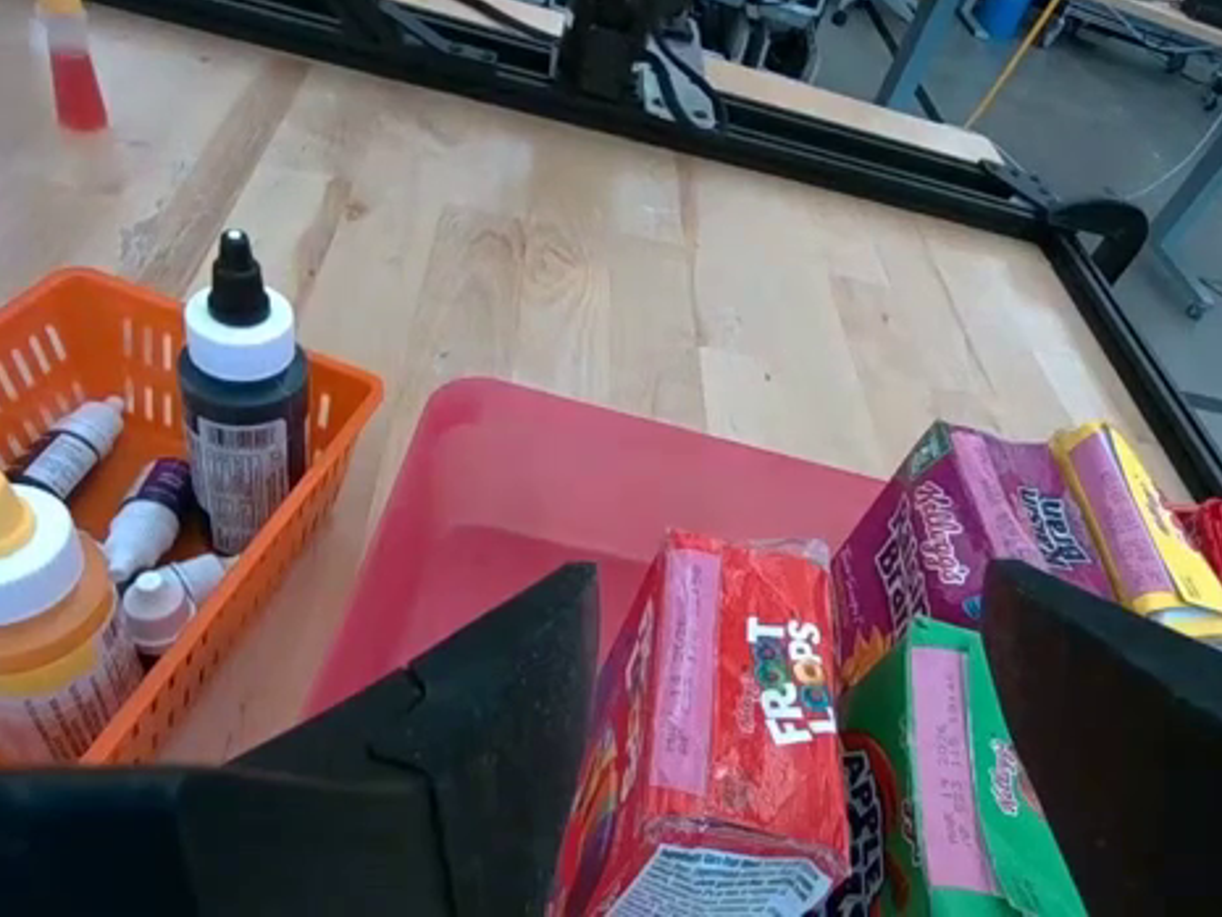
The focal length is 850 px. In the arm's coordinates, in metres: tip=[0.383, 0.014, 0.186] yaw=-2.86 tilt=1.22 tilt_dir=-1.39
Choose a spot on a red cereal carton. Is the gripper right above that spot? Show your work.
Red cereal carton: at (710, 807)
Spot straight below the gripper: (661, 821)
Error right in the image ~ 0.008 m
Error up in the image ~ 0.003 m
Image right, in the arm's axes = (cos(yaw), sin(yaw)) = (cos(-2.86), sin(-2.86)) = (-0.961, -0.278)
Image up, in the arm's axes = (-sin(yaw), cos(yaw)) = (0.278, -0.961)
Move = error right * image right + error up * image up = 0.008 * (-0.961, -0.278) + 0.003 * (0.278, -0.961) = (-0.007, -0.005) m
Target = tip + move = (0.383, 0.014) + (-0.007, -0.005) = (0.376, 0.009) m
Length of the move = sqrt((-0.007)**2 + (-0.005)**2) = 0.009 m
Lined up (within 0.02 m)? 0.009 < 0.02, so yes
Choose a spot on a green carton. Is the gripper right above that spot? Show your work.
Green carton: at (955, 855)
Spot straight below the gripper: (661, 821)
Error right in the image ~ 0.059 m
Error up in the image ~ 0.001 m
Image right, in the arm's axes = (cos(yaw), sin(yaw)) = (cos(-2.86), sin(-2.86)) = (-0.961, -0.278)
Image up, in the arm's axes = (-sin(yaw), cos(yaw)) = (0.278, -0.961)
Move = error right * image right + error up * image up = 0.059 * (-0.961, -0.278) + 0.001 * (0.278, -0.961) = (-0.056, -0.017) m
Target = tip + move = (0.383, 0.014) + (-0.056, -0.017) = (0.327, -0.003) m
Length of the move = sqrt((-0.056)**2 + (-0.017)**2) = 0.059 m
Lined up (within 0.02 m)? 0.059 >= 0.02, so no
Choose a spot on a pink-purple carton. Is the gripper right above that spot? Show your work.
Pink-purple carton: at (973, 505)
Spot straight below the gripper: (661, 821)
Error right in the image ~ 0.083 m
Error up in the image ~ 0.098 m
Image right, in the arm's axes = (cos(yaw), sin(yaw)) = (cos(-2.86), sin(-2.86)) = (-0.961, -0.278)
Image up, in the arm's axes = (-sin(yaw), cos(yaw)) = (0.278, -0.961)
Move = error right * image right + error up * image up = 0.083 * (-0.961, -0.278) + 0.098 * (0.278, -0.961) = (-0.053, -0.117) m
Target = tip + move = (0.383, 0.014) + (-0.053, -0.117) = (0.330, -0.103) m
Length of the move = sqrt((-0.053)**2 + (-0.117)**2) = 0.128 m
Lined up (within 0.02 m)? 0.128 >= 0.02, so no
